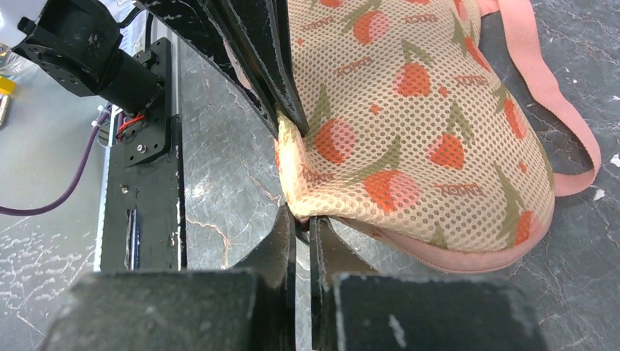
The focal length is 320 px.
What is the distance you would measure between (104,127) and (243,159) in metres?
0.268

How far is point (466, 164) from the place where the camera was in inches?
5.71

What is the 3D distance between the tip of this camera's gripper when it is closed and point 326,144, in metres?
0.034

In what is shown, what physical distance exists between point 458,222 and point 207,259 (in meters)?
0.246

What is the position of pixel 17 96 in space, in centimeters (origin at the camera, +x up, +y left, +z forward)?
(15.7, 57.5, 62.0)

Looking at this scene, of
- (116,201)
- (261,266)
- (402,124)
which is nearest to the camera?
(261,266)

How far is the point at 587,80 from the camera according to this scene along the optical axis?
22.3 centimetres

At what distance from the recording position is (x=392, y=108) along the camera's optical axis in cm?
15.7

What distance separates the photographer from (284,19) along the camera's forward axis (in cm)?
11.7

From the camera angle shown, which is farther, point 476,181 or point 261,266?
point 476,181

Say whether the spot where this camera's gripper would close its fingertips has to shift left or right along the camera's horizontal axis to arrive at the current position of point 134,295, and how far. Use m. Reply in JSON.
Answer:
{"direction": "left", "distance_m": 0.016}

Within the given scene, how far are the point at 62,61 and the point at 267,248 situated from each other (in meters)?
0.341

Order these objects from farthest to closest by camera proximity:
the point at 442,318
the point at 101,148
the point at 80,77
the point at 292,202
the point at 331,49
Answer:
the point at 101,148, the point at 80,77, the point at 331,49, the point at 292,202, the point at 442,318

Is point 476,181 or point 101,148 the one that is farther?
point 101,148

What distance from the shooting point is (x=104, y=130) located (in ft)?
1.482

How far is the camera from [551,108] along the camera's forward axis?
223 millimetres

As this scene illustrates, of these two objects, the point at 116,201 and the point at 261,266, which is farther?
the point at 116,201

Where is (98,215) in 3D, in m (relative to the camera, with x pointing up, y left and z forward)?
(-0.048, 0.261, 0.390)

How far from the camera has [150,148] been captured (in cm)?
38.1

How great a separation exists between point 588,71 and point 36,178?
67.9 cm

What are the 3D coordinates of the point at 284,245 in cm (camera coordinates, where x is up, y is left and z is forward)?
(-2.1, 0.7, 9.5)

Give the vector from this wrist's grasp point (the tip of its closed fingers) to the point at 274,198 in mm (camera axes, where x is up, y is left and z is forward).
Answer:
(-4, 30, 147)

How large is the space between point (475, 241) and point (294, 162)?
0.263ft

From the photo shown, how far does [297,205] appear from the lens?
0.126 meters

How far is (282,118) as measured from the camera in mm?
143

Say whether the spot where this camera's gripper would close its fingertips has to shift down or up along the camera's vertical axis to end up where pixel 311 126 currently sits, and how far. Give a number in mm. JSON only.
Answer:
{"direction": "up", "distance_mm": 43}

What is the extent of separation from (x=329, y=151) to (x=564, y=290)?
0.556ft
